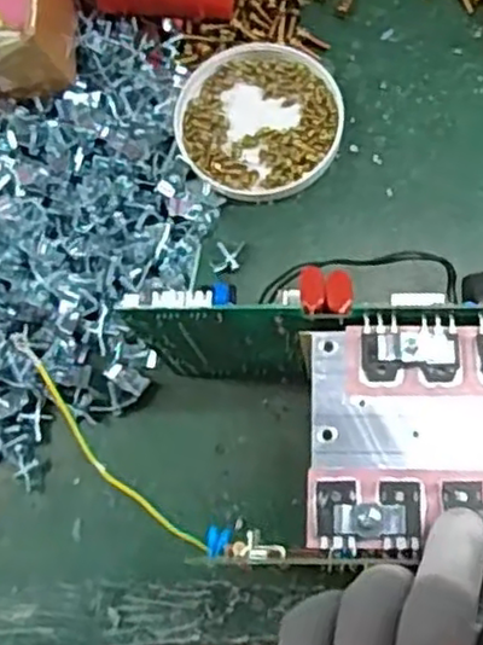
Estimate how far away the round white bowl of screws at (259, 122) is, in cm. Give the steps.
Edges: (173, 122), (344, 122)
Real span: about 10.5 cm
Span in the image = 344 - 173 = 171 px
Focal length: about 790 px
Depth = focal length * real span / span in the image = 790 * 10.5 / 171 = 48.5 cm
